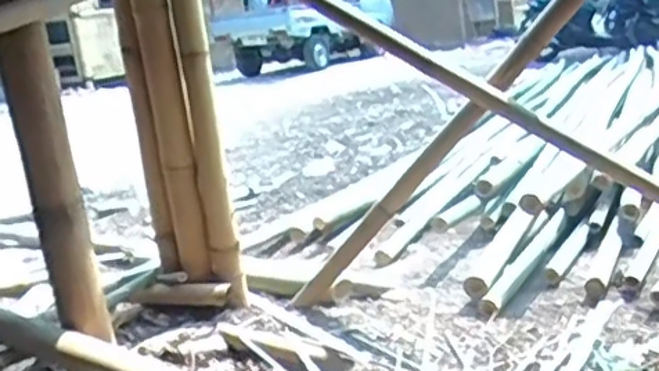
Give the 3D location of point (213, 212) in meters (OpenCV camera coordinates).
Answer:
(-0.307, 0.072, 2.154)

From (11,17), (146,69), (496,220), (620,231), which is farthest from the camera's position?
(496,220)

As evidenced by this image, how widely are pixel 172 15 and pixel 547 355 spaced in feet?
4.101

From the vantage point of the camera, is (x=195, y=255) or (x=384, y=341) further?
(x=195, y=255)

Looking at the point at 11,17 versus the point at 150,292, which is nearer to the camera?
the point at 11,17

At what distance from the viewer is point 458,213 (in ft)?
8.976

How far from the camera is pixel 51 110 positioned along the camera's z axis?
5.445ft

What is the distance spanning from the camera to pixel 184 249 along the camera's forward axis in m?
2.188

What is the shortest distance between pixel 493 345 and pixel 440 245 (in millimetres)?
916

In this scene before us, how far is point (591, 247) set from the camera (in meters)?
2.364

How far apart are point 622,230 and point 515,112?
0.971 m

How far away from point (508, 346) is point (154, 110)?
1080mm

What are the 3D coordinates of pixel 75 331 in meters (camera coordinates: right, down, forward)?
(-0.536, 0.310, 1.736)

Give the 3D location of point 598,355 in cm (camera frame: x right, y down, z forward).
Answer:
(57.1, 36.0, 164.0)

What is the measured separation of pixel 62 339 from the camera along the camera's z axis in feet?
5.620

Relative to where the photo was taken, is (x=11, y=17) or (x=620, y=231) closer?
(x=11, y=17)

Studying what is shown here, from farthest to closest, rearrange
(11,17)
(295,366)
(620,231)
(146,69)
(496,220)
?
(496,220)
(620,231)
(146,69)
(295,366)
(11,17)

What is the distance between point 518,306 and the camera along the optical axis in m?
2.052

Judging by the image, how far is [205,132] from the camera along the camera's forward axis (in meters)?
2.090

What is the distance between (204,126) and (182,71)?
0.502 ft

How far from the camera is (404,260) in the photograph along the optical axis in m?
2.575

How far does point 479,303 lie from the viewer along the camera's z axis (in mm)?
2063

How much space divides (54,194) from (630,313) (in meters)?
1.356
